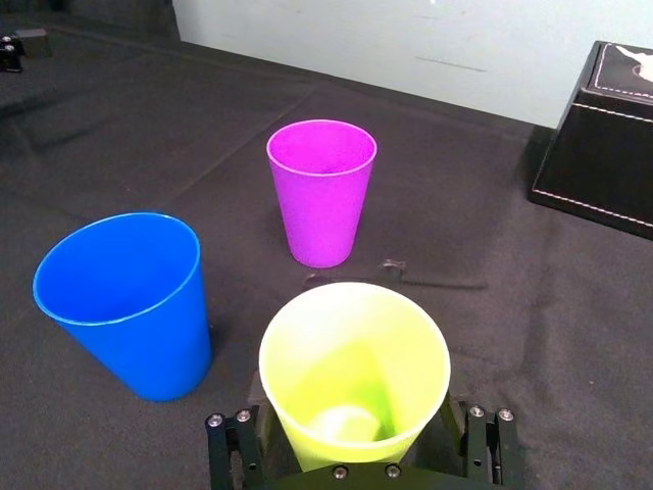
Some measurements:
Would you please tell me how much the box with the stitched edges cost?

Sorry, I can't tell its price from the photo.

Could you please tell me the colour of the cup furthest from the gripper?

Purple or magenta.

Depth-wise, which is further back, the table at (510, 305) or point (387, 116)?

Point (387, 116)

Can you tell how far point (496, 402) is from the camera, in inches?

8.2 inches

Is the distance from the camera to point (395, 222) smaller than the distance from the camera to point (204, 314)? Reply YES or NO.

NO

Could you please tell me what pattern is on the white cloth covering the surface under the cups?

The cloth is actually plain and dark, not white.

